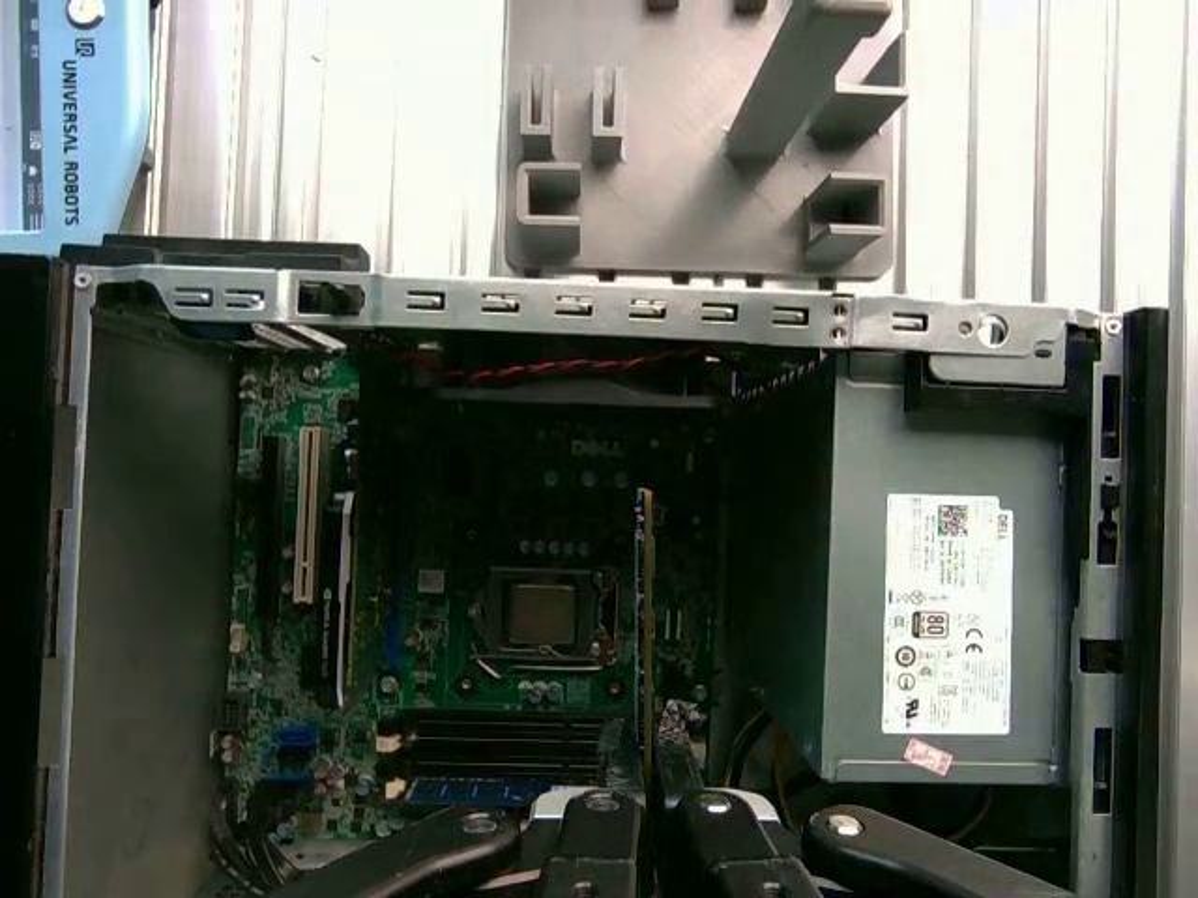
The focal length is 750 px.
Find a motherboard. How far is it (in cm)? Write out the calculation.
Location: (463, 616)
Endpoints: (232, 592), (711, 628)
Apparent size = √((711 - 232)² + (628 - 592)²) = 480 px
Actual size ≈ 24.1 cm
Depth = focal length × actual size / apparent size = 750 × 24.1 / 480 = 37.7 cm
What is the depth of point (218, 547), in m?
0.358
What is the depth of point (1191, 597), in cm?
22.0
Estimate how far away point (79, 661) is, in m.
0.259
